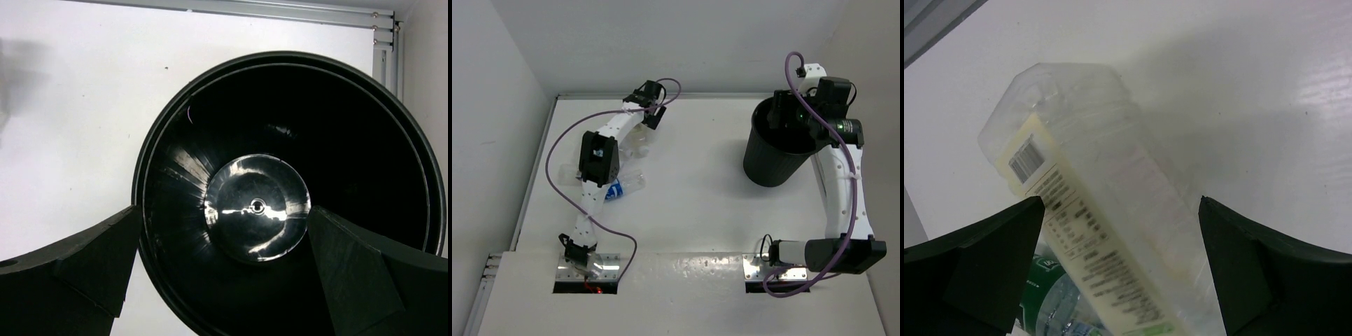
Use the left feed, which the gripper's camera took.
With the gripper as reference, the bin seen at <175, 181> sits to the left.
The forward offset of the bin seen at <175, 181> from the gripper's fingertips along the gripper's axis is 10.2 cm.
